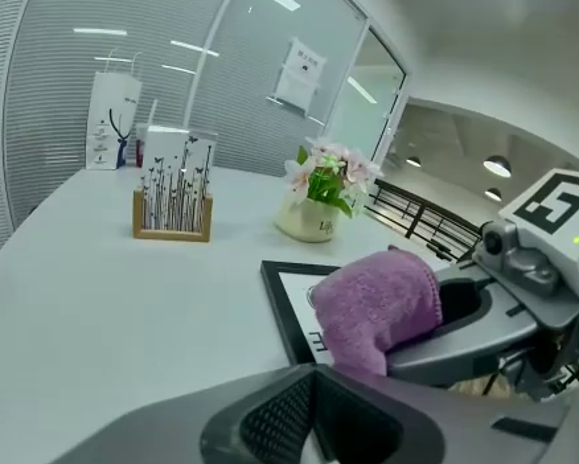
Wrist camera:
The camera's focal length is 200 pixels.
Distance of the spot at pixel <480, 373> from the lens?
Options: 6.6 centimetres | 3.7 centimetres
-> 6.6 centimetres
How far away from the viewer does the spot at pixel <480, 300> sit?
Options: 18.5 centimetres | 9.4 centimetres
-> 9.4 centimetres
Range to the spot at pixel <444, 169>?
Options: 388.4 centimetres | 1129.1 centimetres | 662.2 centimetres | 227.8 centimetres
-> 388.4 centimetres
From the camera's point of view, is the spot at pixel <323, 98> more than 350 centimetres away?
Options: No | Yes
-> No
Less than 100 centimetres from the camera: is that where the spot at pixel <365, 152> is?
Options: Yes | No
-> No
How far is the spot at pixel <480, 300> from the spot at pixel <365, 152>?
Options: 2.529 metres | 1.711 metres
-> 2.529 metres
